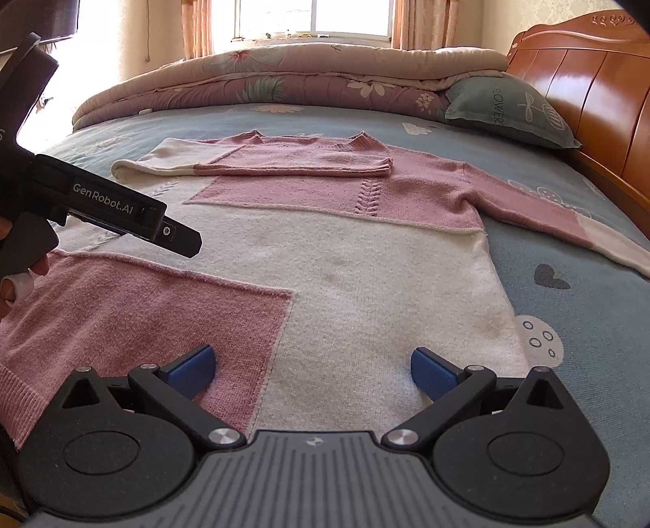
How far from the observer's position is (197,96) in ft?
2.90

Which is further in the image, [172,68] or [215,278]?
[172,68]

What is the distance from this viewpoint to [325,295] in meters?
0.18

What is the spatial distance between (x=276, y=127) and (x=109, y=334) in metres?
0.54

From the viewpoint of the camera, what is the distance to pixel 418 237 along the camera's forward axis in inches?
9.19

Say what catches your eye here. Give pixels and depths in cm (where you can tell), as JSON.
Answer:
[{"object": "bright window", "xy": [317, 16]}, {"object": "grey-green pillow", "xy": [516, 109], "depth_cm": 60.4}, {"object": "wooden headboard", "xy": [597, 81]}, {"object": "folded floral quilt", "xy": [305, 77], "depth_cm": 82.2}, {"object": "blue flower-print sheet", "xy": [569, 308], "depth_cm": 17.8}]

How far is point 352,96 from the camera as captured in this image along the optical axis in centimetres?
81.1

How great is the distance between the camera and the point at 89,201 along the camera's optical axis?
10.8 centimetres

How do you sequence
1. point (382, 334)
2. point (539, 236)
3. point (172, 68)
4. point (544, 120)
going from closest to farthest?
point (382, 334) → point (539, 236) → point (544, 120) → point (172, 68)

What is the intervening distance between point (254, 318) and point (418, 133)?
580mm

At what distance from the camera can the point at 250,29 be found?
1954mm

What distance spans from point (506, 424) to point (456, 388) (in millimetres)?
24

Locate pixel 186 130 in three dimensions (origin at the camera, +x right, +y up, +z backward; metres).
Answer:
(-0.282, 0.329, -0.566)

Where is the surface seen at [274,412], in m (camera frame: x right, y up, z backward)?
(-0.018, -0.060, -0.126)

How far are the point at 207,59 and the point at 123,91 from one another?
46.3cm

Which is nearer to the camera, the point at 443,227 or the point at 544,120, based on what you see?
the point at 443,227

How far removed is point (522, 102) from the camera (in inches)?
23.50

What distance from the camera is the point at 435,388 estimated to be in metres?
0.11
